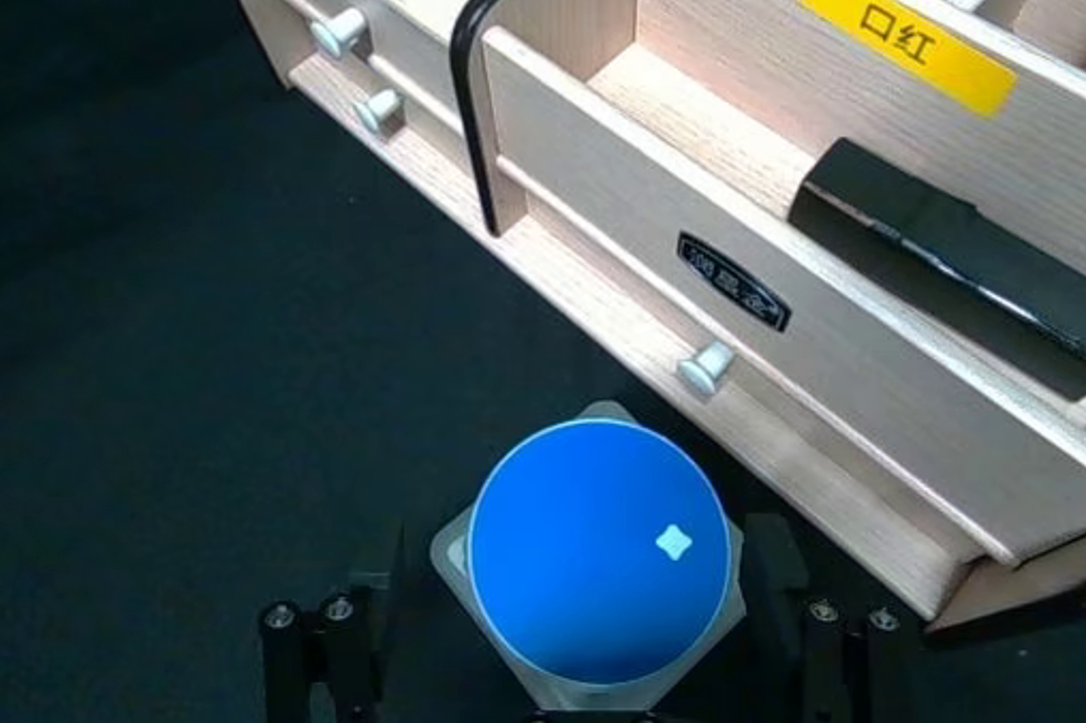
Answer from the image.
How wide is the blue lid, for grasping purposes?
5.3 cm
